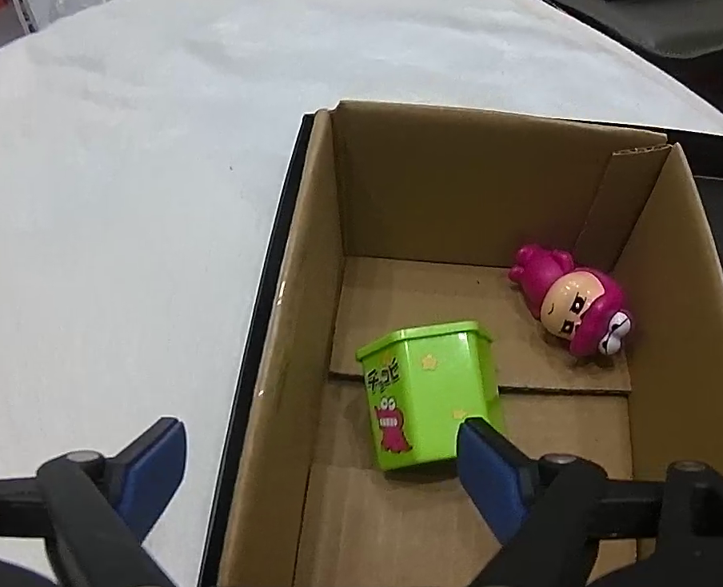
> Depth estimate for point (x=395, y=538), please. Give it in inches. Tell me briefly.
The distance between the lens and point (x=395, y=538) is 8.2 in.
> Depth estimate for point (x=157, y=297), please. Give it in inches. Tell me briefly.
The distance between the lens and point (x=157, y=297) is 11.7 in.
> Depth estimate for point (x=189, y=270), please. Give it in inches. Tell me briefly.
The distance between the lens and point (x=189, y=270) is 12.0 in.
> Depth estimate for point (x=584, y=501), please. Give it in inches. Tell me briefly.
The distance between the lens and point (x=584, y=501) is 3.3 in.
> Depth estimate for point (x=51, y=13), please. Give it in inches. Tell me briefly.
The distance between the lens and point (x=51, y=13) is 45.6 in.
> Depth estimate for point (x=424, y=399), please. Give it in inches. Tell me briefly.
The distance between the lens and point (x=424, y=399) is 7.8 in.
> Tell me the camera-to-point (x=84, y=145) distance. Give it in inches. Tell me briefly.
The camera is separated from point (x=84, y=145) by 14.9 in.
